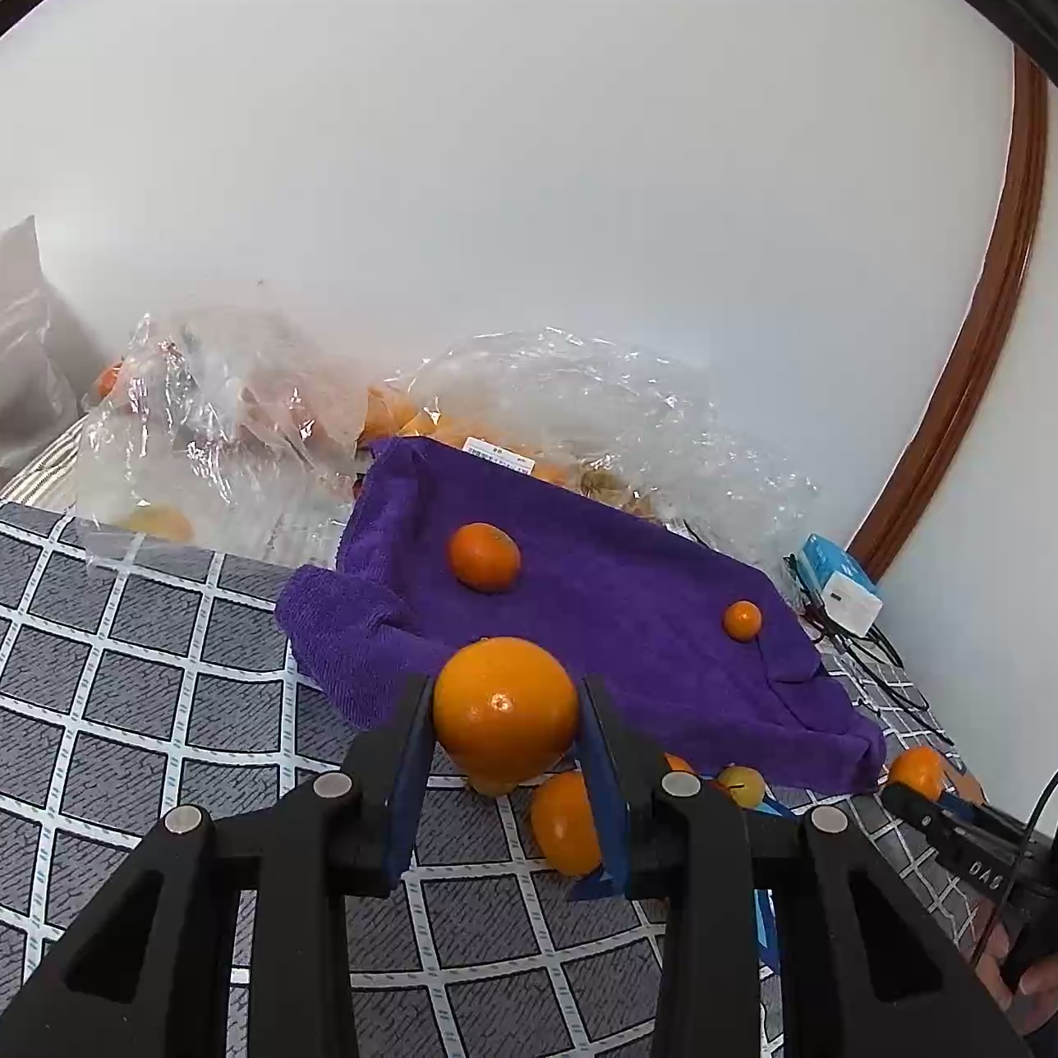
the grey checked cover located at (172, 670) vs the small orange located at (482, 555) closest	The grey checked cover
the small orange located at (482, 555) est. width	1.6 inches
